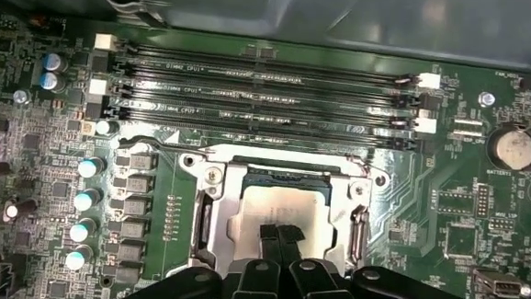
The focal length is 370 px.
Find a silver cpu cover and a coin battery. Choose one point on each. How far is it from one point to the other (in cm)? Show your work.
Silver cpu cover: pixel (212, 219), depth: about 16.8 cm
Coin battery: pixel (514, 147), depth: about 17.9 cm
Difference in the image plane: about 15.1 cm
Depth difference = 17.9 - 16.8 = 1.1 cm
Straight-line distance = sqrt(difference in the image plane^2 + depth difference^2) = sqrt(15.1^2 + 1.1^2) = 15.1 cm
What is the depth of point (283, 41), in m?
0.180
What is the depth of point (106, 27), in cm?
17.6
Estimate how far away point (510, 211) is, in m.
0.184
